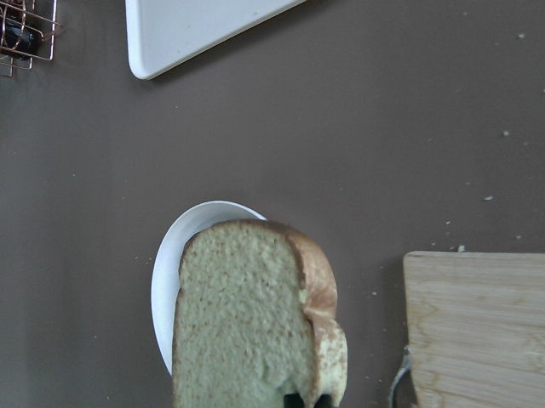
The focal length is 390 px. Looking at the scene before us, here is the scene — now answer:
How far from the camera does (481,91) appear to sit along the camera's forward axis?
247 millimetres

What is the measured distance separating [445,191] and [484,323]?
0.276 feet

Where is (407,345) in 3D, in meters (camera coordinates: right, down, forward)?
(0.093, 0.099, 0.272)

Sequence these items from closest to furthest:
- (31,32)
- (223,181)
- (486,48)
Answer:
(486,48)
(223,181)
(31,32)

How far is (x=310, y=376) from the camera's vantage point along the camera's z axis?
0.431ft

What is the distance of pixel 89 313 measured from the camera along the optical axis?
1.805ft

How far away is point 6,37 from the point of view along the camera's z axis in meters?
0.625

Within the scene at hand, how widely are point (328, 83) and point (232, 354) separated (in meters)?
0.228

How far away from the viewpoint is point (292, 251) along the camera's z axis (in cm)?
14.8

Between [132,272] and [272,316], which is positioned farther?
[132,272]

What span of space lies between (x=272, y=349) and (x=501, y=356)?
0.152 m

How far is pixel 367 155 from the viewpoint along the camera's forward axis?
0.967ft

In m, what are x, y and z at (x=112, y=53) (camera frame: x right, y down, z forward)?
(-0.212, -0.197, 0.519)

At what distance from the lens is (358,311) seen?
0.296 m

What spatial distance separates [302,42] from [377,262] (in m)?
0.191

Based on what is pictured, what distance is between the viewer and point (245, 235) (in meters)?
0.169

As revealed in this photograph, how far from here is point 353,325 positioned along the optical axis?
299 millimetres

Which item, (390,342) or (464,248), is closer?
(464,248)

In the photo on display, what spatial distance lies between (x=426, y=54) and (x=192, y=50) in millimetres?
235

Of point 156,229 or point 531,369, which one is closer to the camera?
point 531,369

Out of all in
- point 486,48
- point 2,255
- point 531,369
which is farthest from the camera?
point 2,255

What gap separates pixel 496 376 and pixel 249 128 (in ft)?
0.880

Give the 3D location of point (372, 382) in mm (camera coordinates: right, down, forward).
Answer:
(73, 132, 288)
